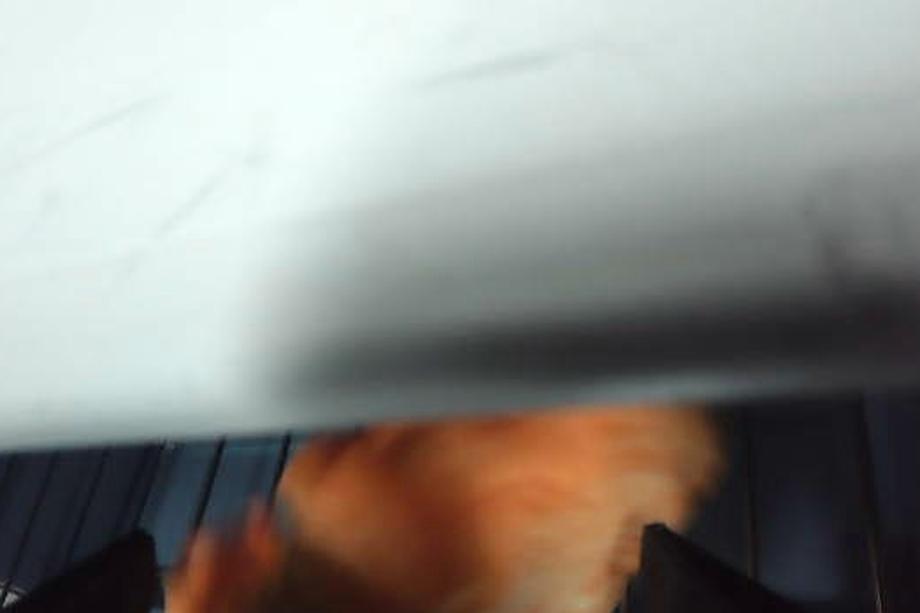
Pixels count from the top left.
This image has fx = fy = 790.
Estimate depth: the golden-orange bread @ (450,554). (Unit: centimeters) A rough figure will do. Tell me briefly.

12 cm from the camera.

